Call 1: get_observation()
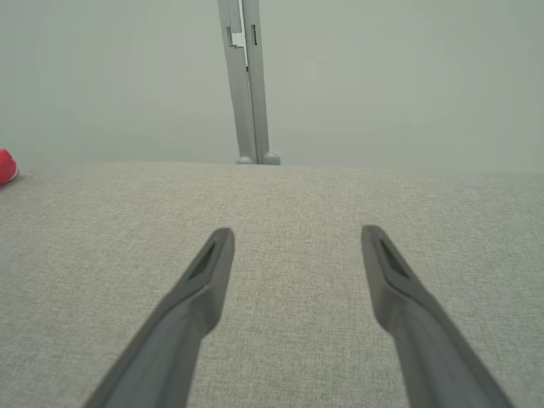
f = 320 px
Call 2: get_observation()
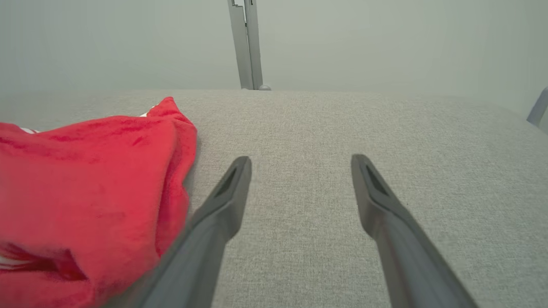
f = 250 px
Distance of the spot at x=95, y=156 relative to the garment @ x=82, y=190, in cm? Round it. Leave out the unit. 4
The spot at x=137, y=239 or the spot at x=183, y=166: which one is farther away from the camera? spot at x=183, y=166
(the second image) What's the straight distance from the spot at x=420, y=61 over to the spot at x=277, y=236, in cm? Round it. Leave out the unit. 71
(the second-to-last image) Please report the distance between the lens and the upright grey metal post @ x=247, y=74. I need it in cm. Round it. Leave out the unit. 64
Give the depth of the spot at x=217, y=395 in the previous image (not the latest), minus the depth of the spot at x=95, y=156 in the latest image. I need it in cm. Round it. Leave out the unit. -6
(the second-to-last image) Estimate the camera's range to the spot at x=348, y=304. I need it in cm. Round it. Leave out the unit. 21
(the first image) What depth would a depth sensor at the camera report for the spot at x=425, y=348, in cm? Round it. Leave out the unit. 6
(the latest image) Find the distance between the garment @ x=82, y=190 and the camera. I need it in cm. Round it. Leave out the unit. 19
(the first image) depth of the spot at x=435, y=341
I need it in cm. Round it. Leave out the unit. 6
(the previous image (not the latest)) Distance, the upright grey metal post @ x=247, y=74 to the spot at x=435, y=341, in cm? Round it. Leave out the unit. 64
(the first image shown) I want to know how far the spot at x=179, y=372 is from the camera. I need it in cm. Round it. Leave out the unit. 7
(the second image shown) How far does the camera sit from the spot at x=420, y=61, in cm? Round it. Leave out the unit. 68
